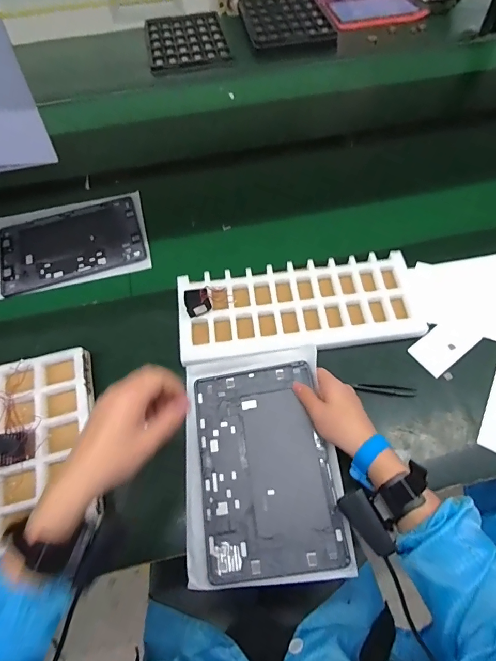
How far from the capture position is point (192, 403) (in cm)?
55.4

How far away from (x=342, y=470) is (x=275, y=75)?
3.189 ft

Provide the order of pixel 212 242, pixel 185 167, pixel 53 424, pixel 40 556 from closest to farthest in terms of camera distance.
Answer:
pixel 40 556, pixel 53 424, pixel 212 242, pixel 185 167

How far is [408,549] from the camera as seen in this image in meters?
0.389

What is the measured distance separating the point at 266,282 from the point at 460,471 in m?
0.382

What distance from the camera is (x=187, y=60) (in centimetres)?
103.2

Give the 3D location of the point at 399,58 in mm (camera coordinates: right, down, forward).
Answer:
(405, -729, 1044)

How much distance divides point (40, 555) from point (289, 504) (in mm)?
278

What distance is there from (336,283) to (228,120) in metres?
0.580

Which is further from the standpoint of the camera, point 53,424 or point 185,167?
point 185,167

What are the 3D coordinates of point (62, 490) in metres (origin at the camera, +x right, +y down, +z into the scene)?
(-0.162, 0.140, 0.341)

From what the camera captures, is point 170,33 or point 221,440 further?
point 170,33

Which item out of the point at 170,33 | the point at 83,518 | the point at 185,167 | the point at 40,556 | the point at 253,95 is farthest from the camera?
the point at 170,33

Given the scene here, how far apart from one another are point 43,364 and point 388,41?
1.175 metres

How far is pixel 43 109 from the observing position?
0.874 metres

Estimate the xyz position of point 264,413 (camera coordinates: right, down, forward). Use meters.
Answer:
(0.022, 0.114, 0.534)

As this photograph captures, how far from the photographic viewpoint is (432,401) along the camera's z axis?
565mm

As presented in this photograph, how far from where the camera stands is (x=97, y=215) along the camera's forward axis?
2.491ft

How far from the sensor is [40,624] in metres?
0.325

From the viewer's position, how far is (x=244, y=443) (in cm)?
52.4

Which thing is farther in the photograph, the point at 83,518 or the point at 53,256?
the point at 53,256

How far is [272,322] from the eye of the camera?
1.993 ft

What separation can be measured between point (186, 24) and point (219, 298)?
1.000 m
